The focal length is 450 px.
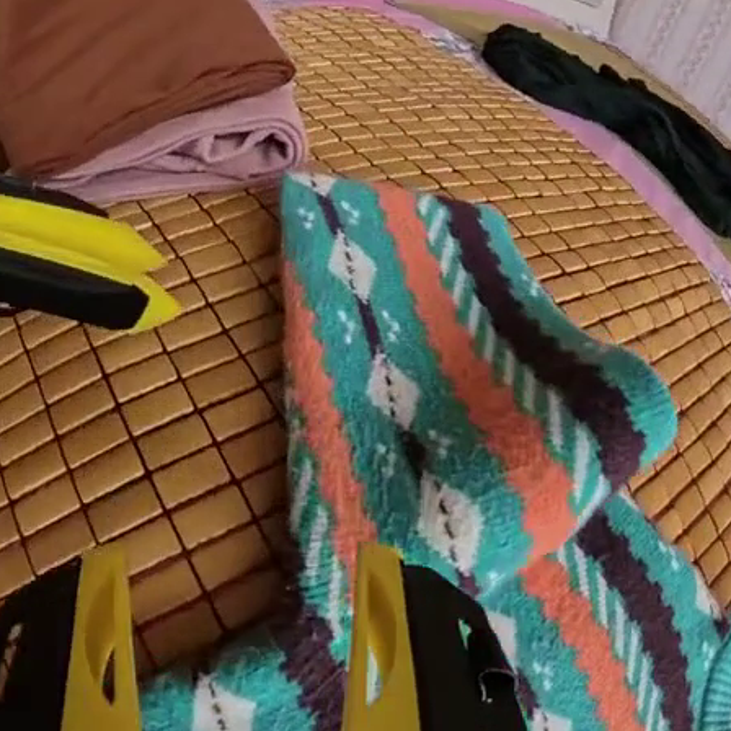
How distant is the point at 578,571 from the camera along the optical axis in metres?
0.230

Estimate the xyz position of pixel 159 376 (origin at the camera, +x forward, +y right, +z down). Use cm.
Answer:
(24.4, -11.4, 0.1)

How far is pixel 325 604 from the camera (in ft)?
0.576

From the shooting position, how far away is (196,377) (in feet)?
0.816

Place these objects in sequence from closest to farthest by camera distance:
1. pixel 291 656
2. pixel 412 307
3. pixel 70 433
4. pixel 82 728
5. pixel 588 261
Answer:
pixel 82 728, pixel 291 656, pixel 70 433, pixel 412 307, pixel 588 261

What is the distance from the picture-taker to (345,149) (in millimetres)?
410

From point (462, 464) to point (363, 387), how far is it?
0.212ft

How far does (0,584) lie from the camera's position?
6.26 inches

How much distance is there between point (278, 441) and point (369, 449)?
49mm

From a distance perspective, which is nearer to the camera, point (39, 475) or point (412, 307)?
point (39, 475)

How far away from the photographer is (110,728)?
4.6cm

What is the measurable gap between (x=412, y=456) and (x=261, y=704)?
0.137 m

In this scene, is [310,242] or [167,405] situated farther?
[310,242]

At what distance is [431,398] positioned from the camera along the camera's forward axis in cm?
25.4

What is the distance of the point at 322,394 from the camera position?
0.785 feet

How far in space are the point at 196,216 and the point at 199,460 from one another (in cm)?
19.3

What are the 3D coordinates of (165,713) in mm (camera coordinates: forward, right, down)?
(132, -76, 136)

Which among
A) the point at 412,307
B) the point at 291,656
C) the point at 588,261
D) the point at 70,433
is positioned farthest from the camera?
the point at 588,261

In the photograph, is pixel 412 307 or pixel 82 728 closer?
pixel 82 728

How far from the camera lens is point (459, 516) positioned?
0.208 metres

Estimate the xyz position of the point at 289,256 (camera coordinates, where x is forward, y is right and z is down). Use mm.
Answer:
(289, -44, -68)

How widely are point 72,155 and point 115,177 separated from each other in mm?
36

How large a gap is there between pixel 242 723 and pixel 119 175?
14.63 inches
